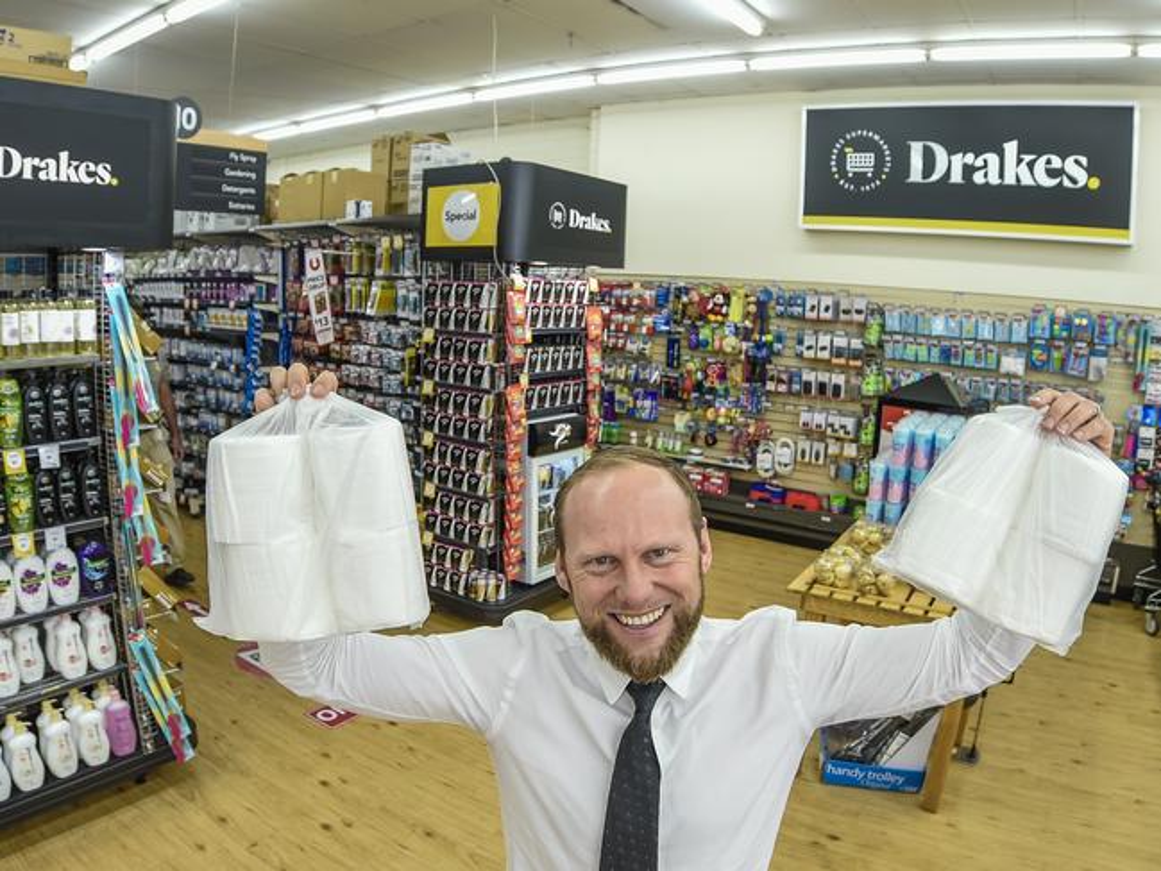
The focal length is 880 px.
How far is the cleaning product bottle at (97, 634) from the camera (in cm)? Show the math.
Edges: (91, 607), (106, 670)
Physical size ≈ 27.3 cm
Apparent size = √((106 − 91)² + (670 − 607)²) = 65 px
Depth = focal length × physical size / apparent size = 880 × 27.3 / 65 = 369.6 cm
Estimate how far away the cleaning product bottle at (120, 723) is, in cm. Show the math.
Edges: (115, 689), (128, 755)
Physical size ≈ 28.5 cm
Apparent size = √((128 − 115)² + (755 − 689)²) = 67 px
Depth = focal length × physical size / apparent size = 880 × 28.5 / 67 = 374.3 cm
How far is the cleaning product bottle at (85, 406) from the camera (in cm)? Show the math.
Edges: (82, 374), (85, 438)
Physical size ≈ 26.0 cm
Apparent size = √((85 − 82)² + (438 − 374)²) = 64 px
Depth = focal length × physical size / apparent size = 880 × 26.0 / 64 = 357.5 cm
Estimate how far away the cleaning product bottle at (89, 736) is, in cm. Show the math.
Edges: (82, 696), (99, 766)
Physical size ≈ 29.2 cm
Apparent size = √((99 − 82)² + (766 − 696)²) = 72 px
Depth = focal length × physical size / apparent size = 880 × 29.2 / 72 = 356.9 cm
